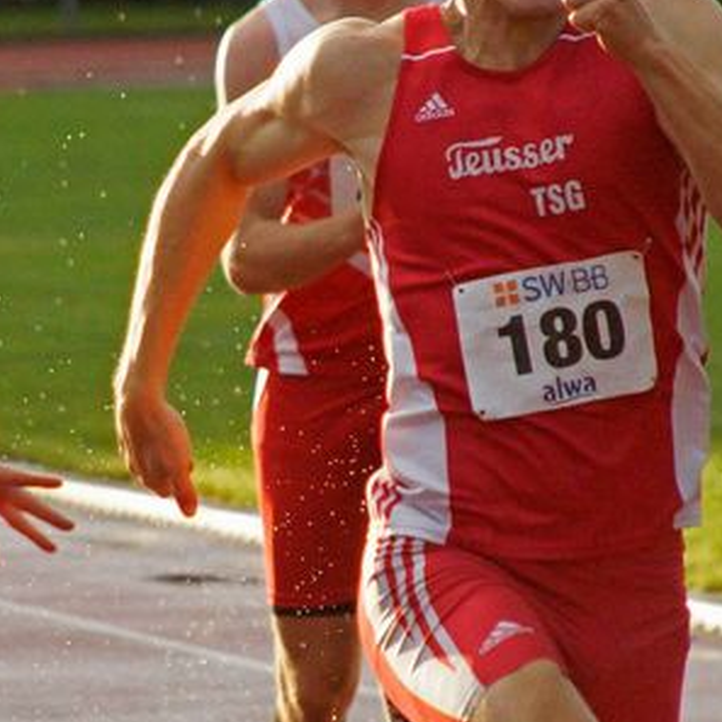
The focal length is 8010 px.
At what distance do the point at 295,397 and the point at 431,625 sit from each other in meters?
3.99

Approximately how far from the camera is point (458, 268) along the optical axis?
11168 mm

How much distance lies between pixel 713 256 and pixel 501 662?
34153 mm

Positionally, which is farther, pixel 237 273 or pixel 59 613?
pixel 59 613

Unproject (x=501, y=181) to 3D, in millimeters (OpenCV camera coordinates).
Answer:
(196, -250, 11123)

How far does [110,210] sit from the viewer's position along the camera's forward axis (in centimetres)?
5077

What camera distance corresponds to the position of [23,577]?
24.3 metres

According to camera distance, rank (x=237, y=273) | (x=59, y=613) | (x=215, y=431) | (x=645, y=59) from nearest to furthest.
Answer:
(x=645, y=59)
(x=237, y=273)
(x=59, y=613)
(x=215, y=431)

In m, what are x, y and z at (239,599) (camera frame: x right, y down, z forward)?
(-0.35, 0.69, 23.34)

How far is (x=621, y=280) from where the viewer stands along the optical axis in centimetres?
1105

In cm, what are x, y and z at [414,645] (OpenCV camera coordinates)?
(7, 39, 1102)

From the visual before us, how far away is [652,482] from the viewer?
1112 cm

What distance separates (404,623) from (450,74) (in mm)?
811

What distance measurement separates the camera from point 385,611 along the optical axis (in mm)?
11266

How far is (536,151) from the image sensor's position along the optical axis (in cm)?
1108

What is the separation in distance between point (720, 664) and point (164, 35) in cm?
5799

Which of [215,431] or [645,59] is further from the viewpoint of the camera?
[215,431]

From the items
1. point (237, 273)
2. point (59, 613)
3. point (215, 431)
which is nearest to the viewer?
point (237, 273)

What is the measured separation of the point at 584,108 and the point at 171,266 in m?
1.38

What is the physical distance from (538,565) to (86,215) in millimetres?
39165

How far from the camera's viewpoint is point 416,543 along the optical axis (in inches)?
443

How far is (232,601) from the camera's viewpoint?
916 inches
